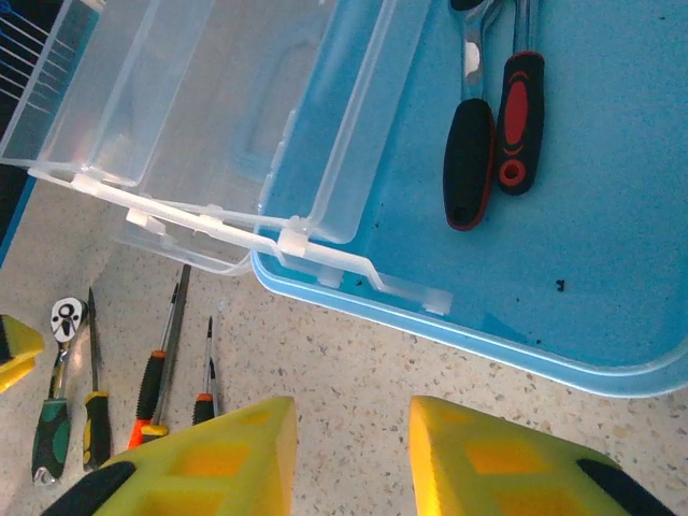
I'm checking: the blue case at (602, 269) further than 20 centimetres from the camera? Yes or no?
no
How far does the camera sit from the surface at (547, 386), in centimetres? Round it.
about 16 centimetres
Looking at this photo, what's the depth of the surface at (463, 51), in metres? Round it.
about 0.22 metres
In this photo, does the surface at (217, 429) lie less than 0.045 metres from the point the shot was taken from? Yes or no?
no
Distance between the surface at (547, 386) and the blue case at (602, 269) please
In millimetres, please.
about 51 millimetres
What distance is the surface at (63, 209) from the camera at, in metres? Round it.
about 0.49 metres
